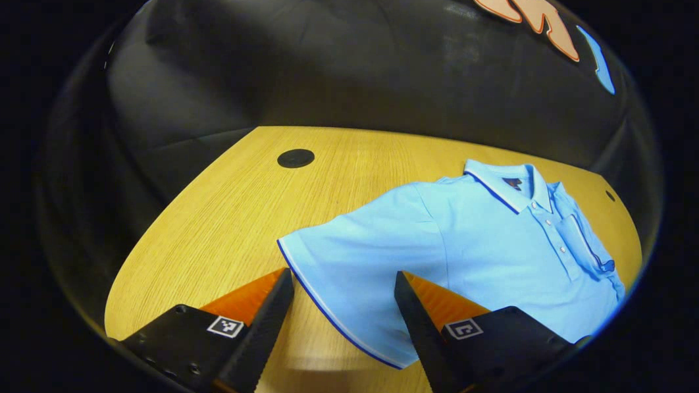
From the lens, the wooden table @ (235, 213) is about 19.0 cm away.
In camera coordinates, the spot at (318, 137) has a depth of 35.0 cm.
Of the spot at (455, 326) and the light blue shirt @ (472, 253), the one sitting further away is the light blue shirt @ (472, 253).
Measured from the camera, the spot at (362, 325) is 11.0 cm away.
